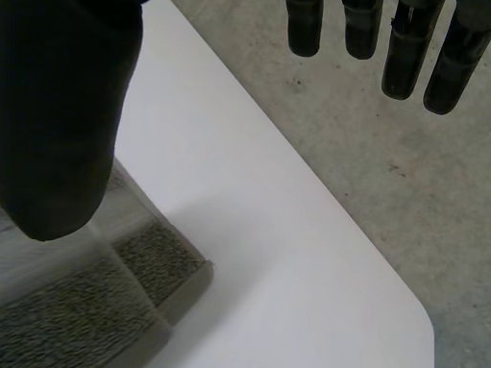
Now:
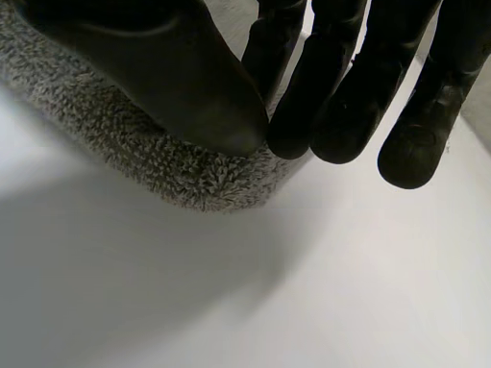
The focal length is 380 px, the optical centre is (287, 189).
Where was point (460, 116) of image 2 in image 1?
[306, 164]
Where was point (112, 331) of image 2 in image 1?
out of view
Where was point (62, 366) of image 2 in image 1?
out of view
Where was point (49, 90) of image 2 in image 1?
out of view
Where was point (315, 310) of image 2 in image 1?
out of view
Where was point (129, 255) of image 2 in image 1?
out of view
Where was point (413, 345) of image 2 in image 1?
out of view
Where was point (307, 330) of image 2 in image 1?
out of view
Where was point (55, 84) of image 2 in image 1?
out of view
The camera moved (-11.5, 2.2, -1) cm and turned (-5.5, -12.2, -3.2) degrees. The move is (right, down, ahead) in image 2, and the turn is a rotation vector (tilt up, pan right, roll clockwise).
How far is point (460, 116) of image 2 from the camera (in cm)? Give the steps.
In image 1: (306, 164)
Lens distortion: small
With the camera's turn undone = (306, 164) rotated by (5.5, 12.2, 3.2) degrees = (392, 129)
Parallax in x = 392 - 460 = -68 px
Pixels from centre = 392 - 287 = 105 px
Depth = (focal length * move right - pixels from centre * move ahead) / parallax = (380 * (-11.5) - 105 * (-1)) / (-68) = (-4370 - (-105)) / (-68) = -4265 / (-68) = 62.7 cm
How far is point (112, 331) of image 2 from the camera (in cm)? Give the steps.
In image 1: out of view, so can't triangulate
Depth by eye: about 12.7 cm
